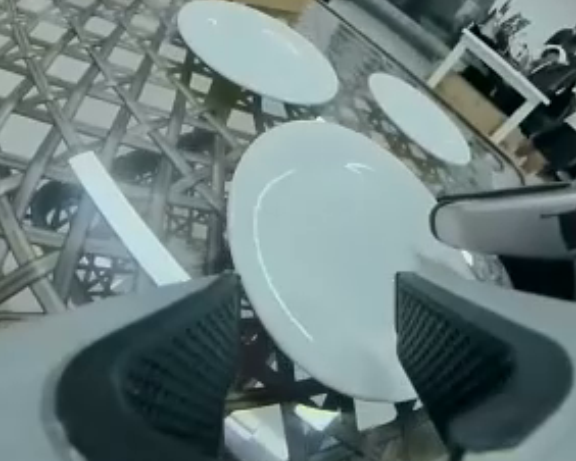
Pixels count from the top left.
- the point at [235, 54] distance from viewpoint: 9 inches
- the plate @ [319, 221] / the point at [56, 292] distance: 5 inches
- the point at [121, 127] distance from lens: 6 inches
